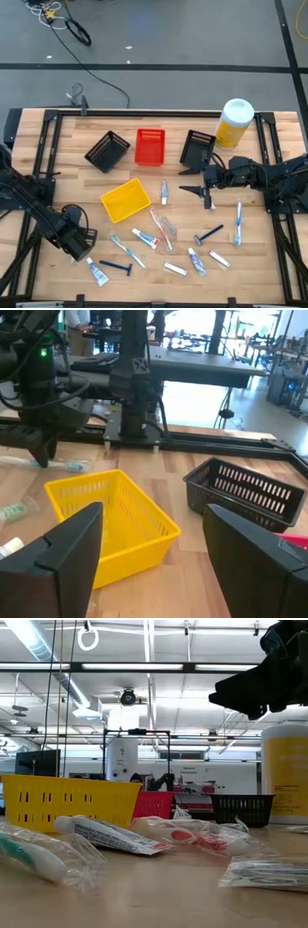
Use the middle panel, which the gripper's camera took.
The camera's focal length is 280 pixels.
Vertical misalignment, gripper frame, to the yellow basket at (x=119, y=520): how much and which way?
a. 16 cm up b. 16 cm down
b. 16 cm down
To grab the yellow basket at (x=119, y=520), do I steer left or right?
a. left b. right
a. left
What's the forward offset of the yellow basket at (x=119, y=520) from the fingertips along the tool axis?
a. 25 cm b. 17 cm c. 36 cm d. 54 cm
a. 25 cm
